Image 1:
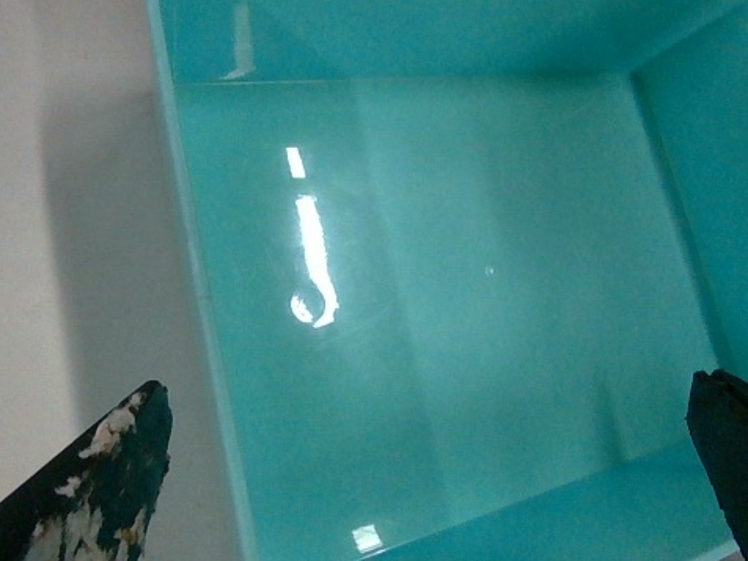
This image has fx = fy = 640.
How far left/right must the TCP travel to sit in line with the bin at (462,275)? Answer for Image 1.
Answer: 0.032 metres to the right
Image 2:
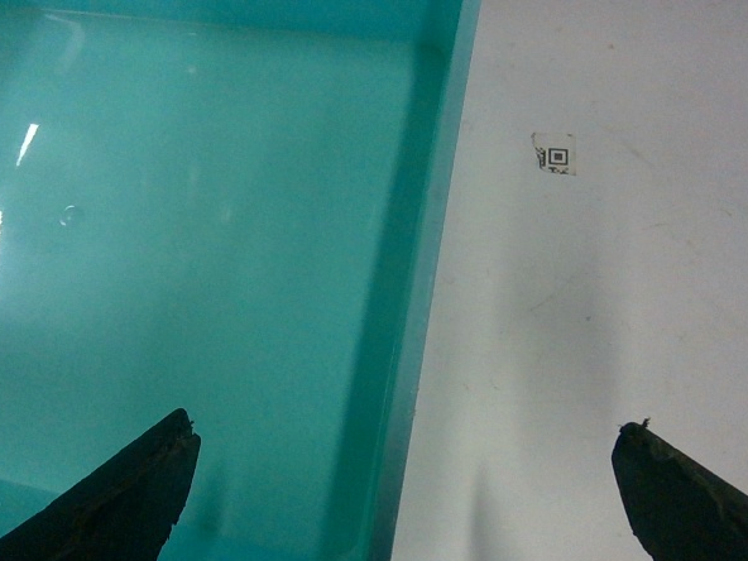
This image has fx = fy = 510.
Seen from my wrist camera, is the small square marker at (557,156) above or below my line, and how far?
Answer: 0.022 metres up
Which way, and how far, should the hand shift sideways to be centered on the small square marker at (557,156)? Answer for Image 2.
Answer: 0.073 metres to the right
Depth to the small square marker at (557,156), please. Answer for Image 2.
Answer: 0.211 metres
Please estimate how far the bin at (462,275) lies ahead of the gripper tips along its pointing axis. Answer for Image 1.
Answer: 0.190 metres
